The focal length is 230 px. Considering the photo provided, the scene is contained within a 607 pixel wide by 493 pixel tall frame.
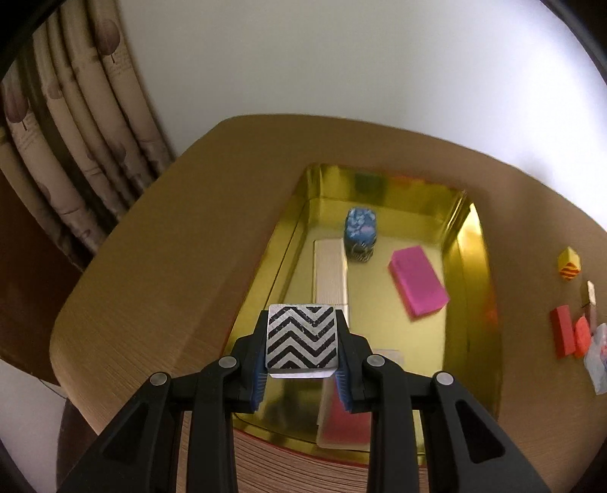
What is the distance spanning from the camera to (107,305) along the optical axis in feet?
0.683

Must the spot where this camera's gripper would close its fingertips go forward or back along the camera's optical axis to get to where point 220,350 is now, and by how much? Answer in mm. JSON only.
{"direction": "forward", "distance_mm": 43}

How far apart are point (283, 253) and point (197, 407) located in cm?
16.1

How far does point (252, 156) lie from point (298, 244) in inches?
7.71

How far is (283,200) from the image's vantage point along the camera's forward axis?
267mm

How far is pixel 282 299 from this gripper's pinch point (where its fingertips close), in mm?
69

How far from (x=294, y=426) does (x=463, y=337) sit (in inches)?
6.00

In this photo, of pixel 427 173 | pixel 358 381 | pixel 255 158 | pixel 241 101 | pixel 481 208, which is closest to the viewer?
pixel 358 381

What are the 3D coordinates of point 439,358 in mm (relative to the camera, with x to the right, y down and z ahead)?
(113, 84, 155)

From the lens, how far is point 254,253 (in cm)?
22.7

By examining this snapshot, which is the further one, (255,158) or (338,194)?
(255,158)

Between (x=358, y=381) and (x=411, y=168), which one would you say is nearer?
(x=358, y=381)

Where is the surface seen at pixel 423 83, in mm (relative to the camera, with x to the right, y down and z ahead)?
(208, -296, 280)

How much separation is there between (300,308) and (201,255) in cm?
16.5

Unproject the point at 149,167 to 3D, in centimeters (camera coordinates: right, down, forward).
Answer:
(-49.2, -28.5, 59.8)

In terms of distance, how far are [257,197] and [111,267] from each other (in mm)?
226

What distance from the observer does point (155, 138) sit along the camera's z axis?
0.557 metres

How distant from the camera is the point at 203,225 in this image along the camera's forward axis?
0.848 feet

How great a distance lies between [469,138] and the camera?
12.35 inches

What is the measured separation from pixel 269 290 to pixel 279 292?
0.011m

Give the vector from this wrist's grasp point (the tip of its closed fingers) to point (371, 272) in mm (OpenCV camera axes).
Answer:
(64, -20, 76)

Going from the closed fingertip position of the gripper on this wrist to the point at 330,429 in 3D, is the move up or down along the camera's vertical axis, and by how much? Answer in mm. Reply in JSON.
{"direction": "down", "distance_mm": 69}

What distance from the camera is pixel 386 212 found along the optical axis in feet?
0.788

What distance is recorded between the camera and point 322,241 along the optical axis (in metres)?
0.202

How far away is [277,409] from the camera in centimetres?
14.9

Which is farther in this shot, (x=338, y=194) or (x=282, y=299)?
(x=338, y=194)

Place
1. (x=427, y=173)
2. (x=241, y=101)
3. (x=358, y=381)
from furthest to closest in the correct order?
1. (x=241, y=101)
2. (x=427, y=173)
3. (x=358, y=381)
